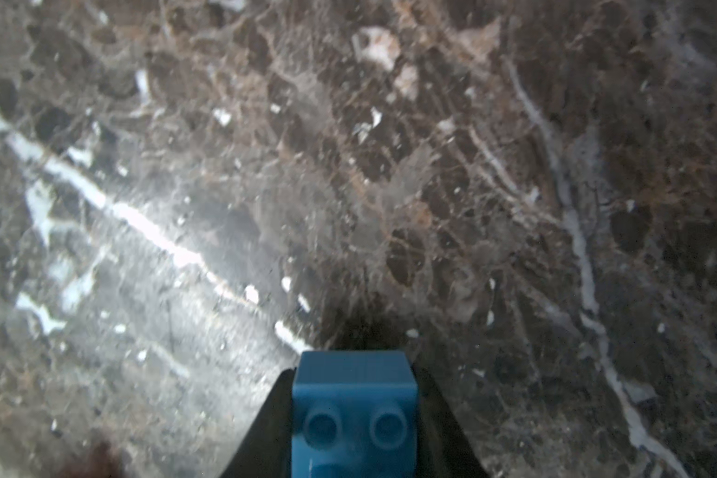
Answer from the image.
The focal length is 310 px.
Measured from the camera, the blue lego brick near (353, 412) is 7.8 cm away.
